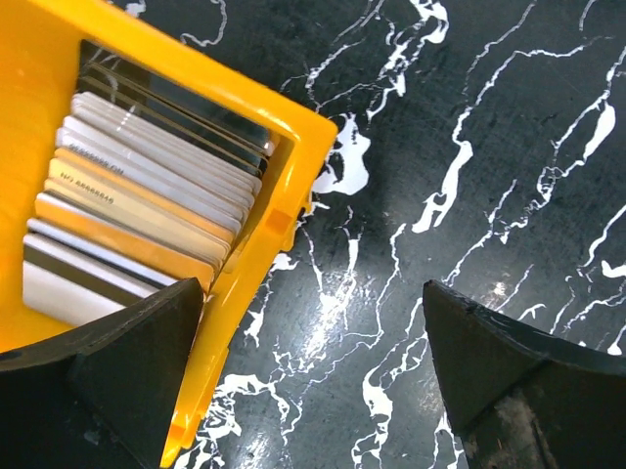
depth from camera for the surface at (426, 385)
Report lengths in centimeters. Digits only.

22.4

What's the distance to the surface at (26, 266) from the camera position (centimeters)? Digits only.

17.8

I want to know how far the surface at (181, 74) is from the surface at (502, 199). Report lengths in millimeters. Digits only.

166

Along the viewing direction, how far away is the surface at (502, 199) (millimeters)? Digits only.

199

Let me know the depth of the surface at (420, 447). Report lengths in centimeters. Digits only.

23.4

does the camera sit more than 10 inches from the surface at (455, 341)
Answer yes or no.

no

